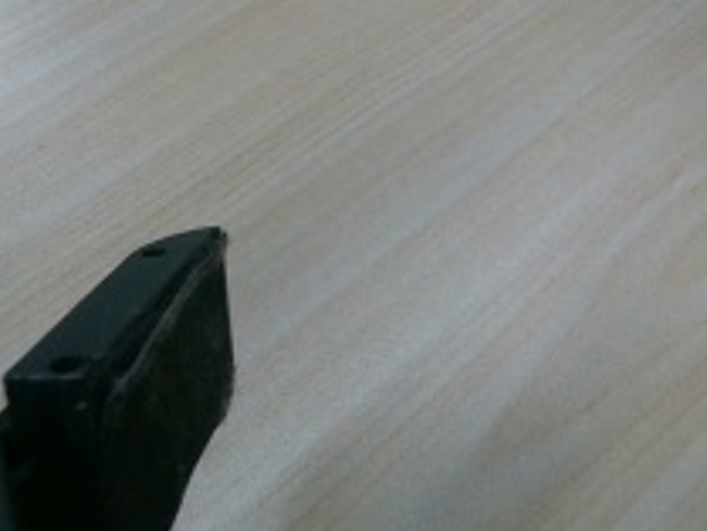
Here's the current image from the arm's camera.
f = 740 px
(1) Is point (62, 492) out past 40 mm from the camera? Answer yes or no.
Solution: Yes
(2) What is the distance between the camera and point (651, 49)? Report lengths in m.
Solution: Seen from the camera, point (651, 49) lies at a depth of 0.173 m.
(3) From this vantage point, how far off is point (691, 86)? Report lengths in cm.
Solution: In camera coordinates, point (691, 86) has a depth of 16.6 cm.
